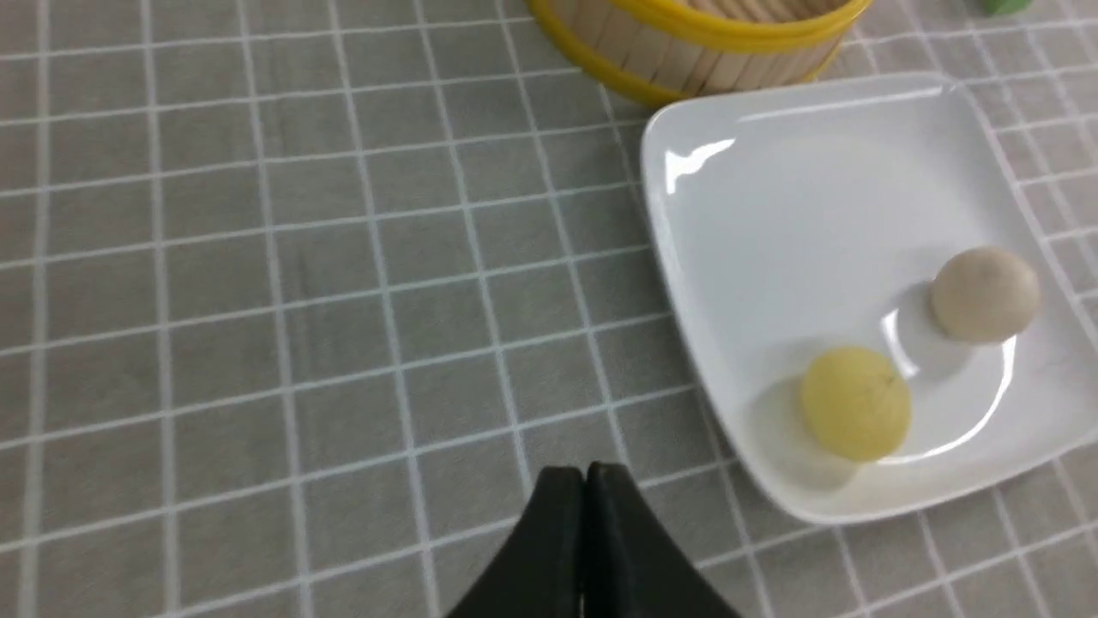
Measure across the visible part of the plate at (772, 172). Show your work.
Physical span: about 24.4 cm
Edges: (785, 87), (956, 497)
Span in pixels = sqrt((956 - 785)^2 + (497 - 87)^2) = 444 px
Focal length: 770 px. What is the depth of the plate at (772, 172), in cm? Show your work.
Distance from the camera = focal length * physical span / span in pixels = 770 * 24.4 / 444 = 42.3 cm
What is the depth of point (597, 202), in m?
0.429
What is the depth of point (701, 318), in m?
0.399
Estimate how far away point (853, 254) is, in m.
0.439
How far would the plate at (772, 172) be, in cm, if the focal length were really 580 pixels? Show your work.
Distance from the camera = focal length * physical span / span in pixels = 580 * 24.4 / 444 = 31.9 cm
